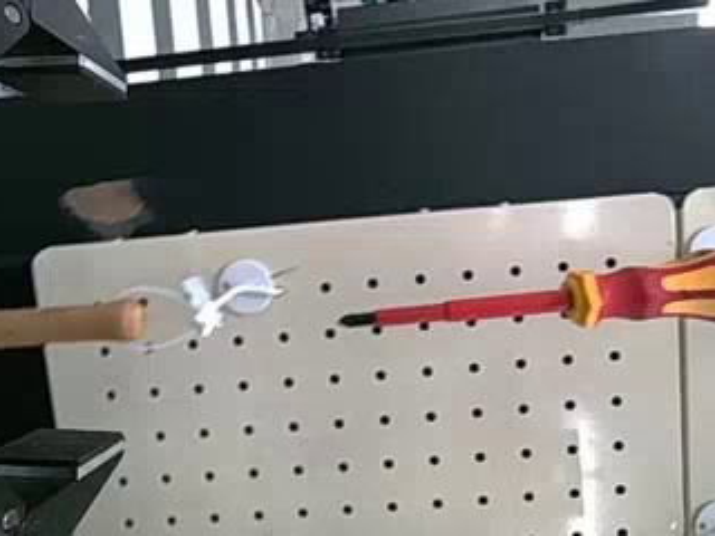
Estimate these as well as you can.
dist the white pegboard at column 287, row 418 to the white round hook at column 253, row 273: 0.10 metres.
